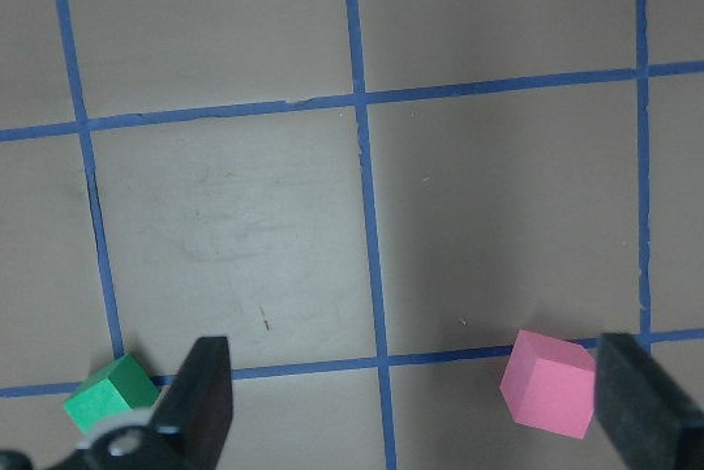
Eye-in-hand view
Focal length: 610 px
left or right for the pink cube seen at <550, 383>
A) left
B) right
B

How far is the pink cube seen at <550, 383> in front of your fingers, counting only the gripper's forward direction?
A) 31 cm
B) 18 cm
A

the green cube seen at <110, 394> less than 30 cm from the end effector fingertips
A) No
B) Yes
A

